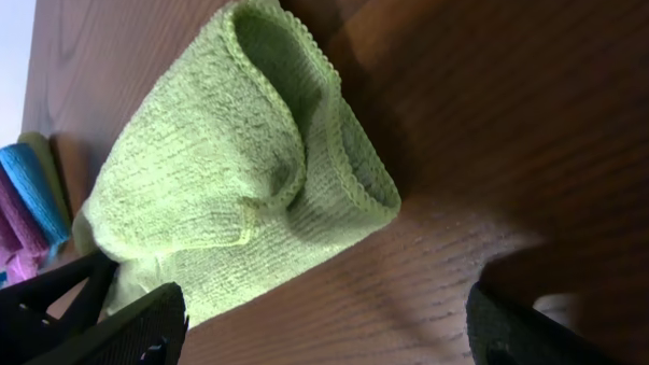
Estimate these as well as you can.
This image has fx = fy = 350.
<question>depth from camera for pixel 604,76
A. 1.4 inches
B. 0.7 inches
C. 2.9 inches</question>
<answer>C</answer>
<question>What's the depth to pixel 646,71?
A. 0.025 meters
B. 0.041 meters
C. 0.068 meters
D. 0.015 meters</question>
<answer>C</answer>
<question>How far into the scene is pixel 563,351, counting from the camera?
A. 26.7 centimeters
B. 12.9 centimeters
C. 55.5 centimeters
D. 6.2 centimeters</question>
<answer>D</answer>
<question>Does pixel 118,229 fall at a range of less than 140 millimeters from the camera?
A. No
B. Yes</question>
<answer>A</answer>
